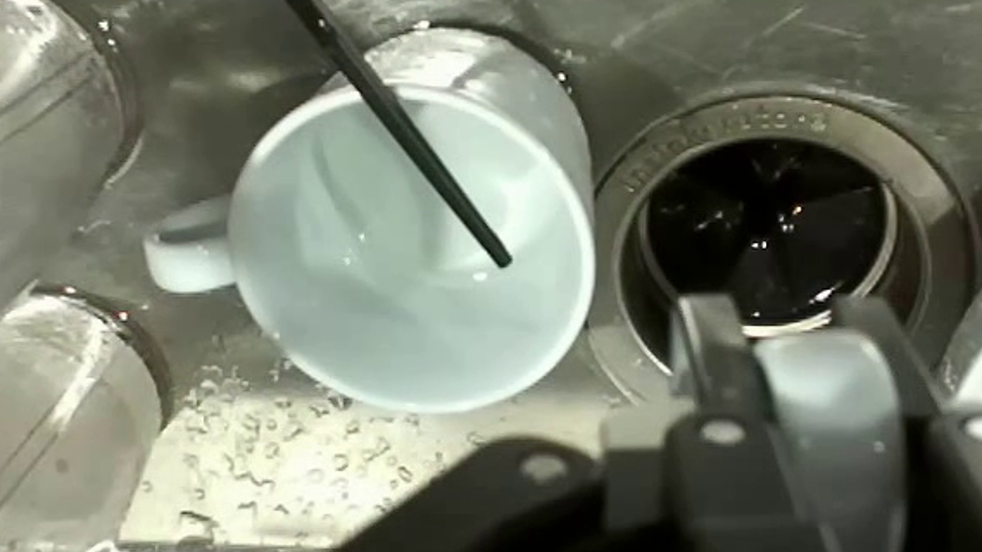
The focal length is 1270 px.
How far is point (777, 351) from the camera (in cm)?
15.1
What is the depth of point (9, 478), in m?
0.33
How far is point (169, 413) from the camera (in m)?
0.42
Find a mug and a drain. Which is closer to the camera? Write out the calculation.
Mug: pixel (428, 332), depth ~ 32.0 cm
Drain: pixel (774, 202), depth ~ 37.8 cm
Compare the depths: 32.0 < 37.8
Answer: mug
